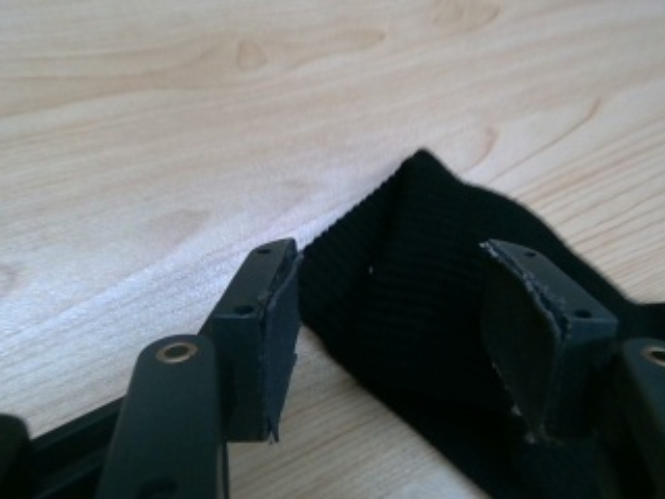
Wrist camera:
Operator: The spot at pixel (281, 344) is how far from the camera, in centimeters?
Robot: ~8.5 centimeters
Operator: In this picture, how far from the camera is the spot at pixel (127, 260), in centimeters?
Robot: ~12.8 centimeters
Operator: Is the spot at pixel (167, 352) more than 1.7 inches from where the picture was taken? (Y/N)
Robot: Y
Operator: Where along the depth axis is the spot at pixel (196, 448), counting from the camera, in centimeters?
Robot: ~5.2 centimeters
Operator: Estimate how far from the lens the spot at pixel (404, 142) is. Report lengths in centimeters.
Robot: ~16.6 centimeters
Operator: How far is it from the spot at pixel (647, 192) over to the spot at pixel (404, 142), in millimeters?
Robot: ~106 millimeters
